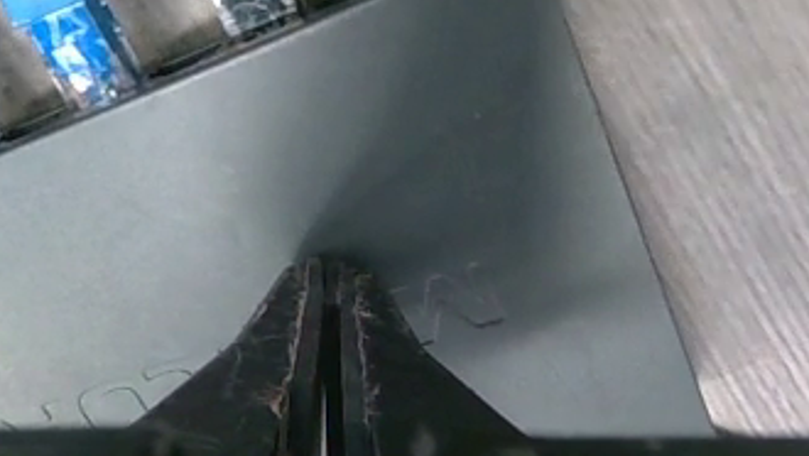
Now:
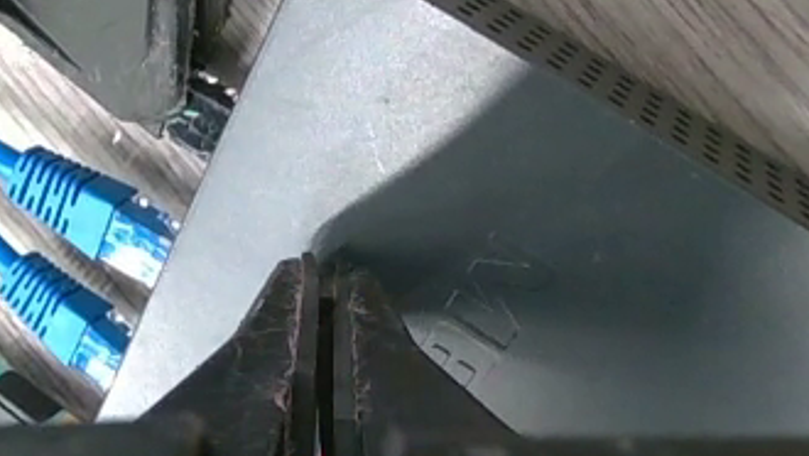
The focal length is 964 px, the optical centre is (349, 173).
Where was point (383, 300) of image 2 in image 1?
on the gripper
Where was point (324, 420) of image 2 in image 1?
on the gripper
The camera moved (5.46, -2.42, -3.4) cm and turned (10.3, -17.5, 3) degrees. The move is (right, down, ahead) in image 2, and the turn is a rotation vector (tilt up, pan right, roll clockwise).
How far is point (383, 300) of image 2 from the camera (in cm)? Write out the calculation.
Same point in image 1: it moves with the camera, so can't triangulate
Depth ≈ 12.4 cm
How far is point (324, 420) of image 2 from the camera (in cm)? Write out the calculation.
Same point in image 1: it moves with the camera, so can't triangulate
Depth ≈ 9.6 cm
